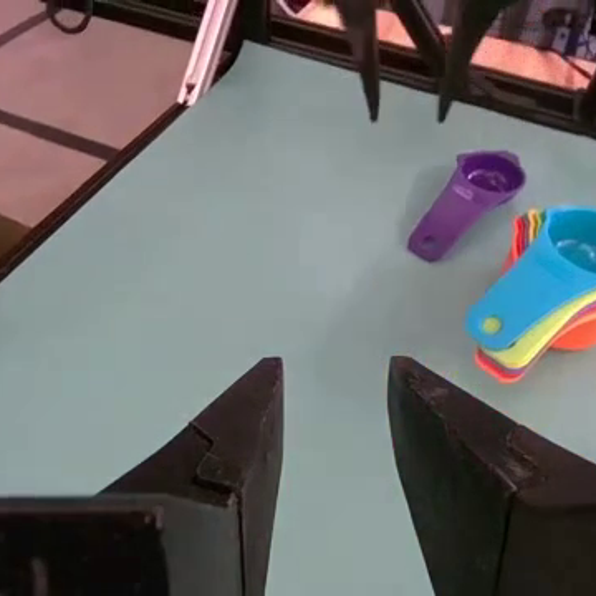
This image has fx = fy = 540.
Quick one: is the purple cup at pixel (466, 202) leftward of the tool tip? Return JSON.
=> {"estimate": false}
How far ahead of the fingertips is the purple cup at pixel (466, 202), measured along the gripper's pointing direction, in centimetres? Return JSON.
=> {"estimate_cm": 30.8}
